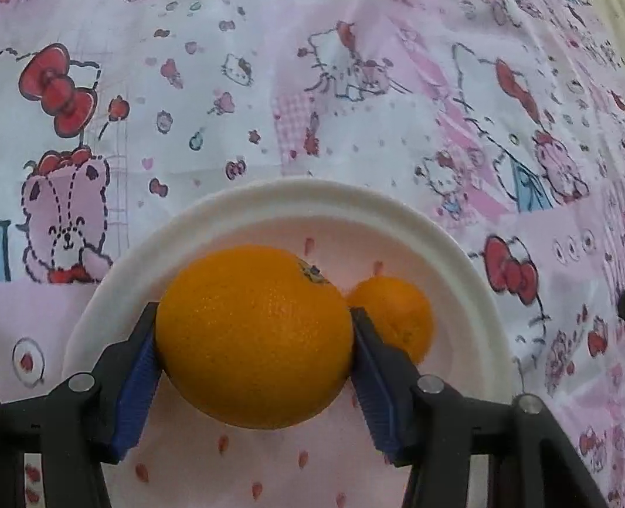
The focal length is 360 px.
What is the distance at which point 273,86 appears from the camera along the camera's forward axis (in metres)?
0.168

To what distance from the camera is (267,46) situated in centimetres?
17.1

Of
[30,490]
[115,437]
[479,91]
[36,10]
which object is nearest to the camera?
[115,437]

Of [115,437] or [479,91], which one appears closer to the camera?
[115,437]

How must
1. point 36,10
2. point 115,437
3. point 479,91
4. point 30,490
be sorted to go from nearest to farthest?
1. point 115,437
2. point 30,490
3. point 36,10
4. point 479,91

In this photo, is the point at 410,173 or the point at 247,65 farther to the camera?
the point at 410,173

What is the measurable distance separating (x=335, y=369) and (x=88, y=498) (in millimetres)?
70

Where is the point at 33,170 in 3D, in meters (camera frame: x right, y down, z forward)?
(-0.120, -0.034, 0.120)

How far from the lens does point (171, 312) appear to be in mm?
93

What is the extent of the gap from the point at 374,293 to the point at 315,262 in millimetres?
32

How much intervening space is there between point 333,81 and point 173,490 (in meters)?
0.215

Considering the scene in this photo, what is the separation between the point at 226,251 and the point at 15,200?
10.2cm

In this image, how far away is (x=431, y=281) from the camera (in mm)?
171

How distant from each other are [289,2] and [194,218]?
0.160m

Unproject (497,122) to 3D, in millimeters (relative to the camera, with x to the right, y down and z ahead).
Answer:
(138, -89, 225)

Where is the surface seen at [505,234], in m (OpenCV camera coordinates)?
(0.118, -0.009, 0.197)

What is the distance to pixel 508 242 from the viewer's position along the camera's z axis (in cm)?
19.6

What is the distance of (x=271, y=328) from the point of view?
3.55 inches

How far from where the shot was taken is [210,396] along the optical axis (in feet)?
0.289

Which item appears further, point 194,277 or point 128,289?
point 128,289

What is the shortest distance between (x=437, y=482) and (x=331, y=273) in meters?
0.117

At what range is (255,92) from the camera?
0.537 feet

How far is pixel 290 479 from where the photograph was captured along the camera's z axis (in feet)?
0.457
